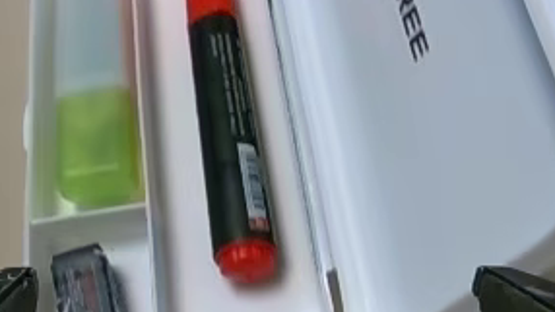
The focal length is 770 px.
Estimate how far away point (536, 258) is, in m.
0.138
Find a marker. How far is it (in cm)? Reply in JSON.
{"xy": [239, 212], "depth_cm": 21.8}
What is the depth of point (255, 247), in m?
0.214
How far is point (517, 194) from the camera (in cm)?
14.8
